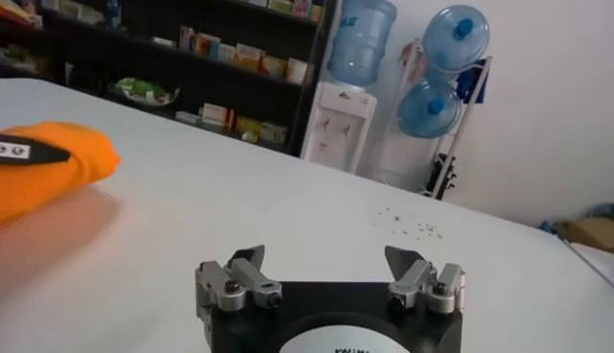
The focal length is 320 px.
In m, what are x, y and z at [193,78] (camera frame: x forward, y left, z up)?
(1.955, 0.733, 0.621)

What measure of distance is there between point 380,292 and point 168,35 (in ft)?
7.161

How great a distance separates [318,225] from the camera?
43.2 cm

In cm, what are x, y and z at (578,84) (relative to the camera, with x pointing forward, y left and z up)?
(165.2, -141.8, 49.2)

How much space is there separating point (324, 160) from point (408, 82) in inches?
22.11

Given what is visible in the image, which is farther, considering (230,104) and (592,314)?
(230,104)

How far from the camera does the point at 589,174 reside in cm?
179.8

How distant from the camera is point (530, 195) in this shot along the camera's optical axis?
1.896m

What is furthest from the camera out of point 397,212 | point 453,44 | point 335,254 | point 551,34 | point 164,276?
point 551,34

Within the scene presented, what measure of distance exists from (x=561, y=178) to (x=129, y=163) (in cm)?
222.2

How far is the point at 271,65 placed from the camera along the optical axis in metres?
1.783

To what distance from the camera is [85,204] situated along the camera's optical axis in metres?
0.348

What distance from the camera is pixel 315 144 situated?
1.627 meters

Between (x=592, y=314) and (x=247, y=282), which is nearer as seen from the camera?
(x=247, y=282)

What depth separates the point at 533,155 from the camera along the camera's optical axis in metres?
1.814

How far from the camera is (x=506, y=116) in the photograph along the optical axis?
1.764 metres

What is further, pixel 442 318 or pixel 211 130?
pixel 211 130

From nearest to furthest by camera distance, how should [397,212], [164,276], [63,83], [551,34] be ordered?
[164,276]
[397,212]
[551,34]
[63,83]

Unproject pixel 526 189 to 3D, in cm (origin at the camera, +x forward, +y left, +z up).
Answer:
(188.9, -130.6, -7.1)

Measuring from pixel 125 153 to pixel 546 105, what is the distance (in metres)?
2.034

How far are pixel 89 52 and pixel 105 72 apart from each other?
16.2 centimetres

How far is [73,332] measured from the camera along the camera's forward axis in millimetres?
217

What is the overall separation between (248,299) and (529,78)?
2035 mm
